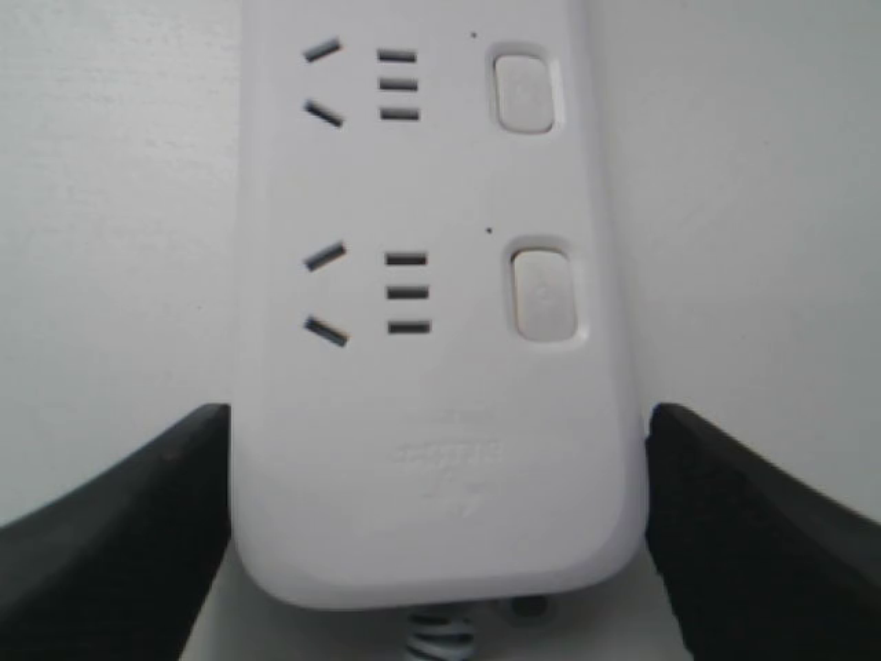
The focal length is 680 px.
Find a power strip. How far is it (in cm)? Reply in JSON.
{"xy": [438, 430], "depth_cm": 11.4}
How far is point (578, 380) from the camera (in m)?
0.121
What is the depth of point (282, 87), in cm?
13.1
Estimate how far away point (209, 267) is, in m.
0.144
